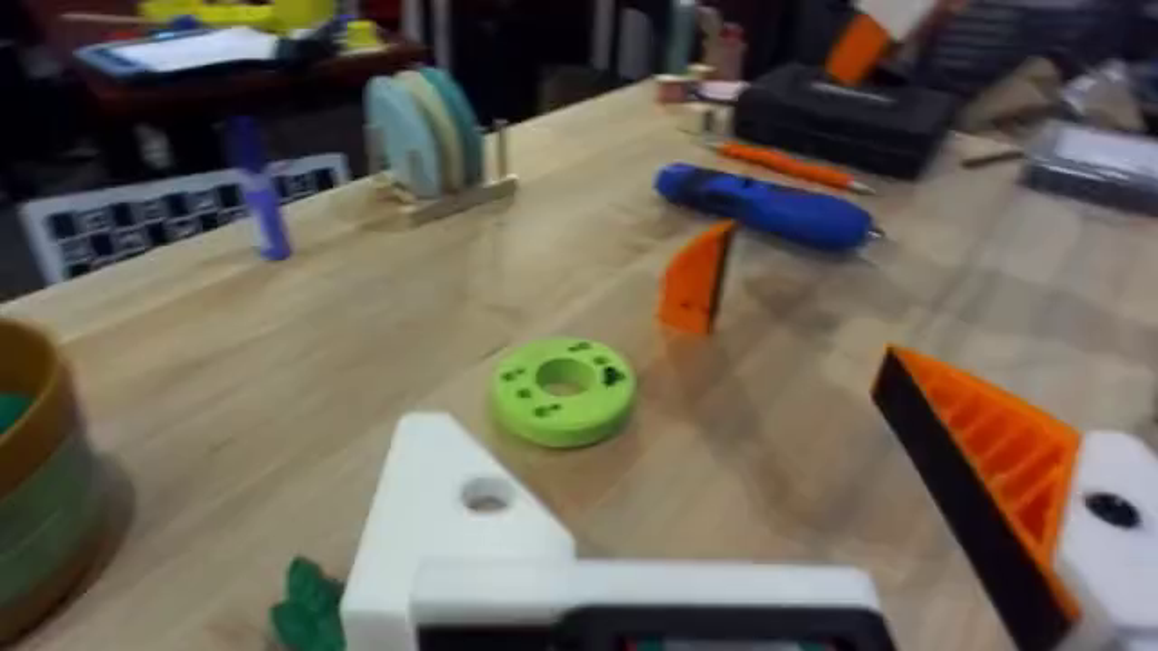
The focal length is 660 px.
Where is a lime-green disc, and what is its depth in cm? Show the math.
Pixel: (565, 378)
Opposite edges: (491, 393), (634, 393)
Apparent size = 634 - 491 = 143 px
Actual size: about 8.7 cm
Distance = focal length * actual size / apparent size = 660 * 8.7 / 143 = 40.2 cm
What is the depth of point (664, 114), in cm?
89.7
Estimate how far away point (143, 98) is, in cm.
123.1
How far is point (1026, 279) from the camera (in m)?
0.563
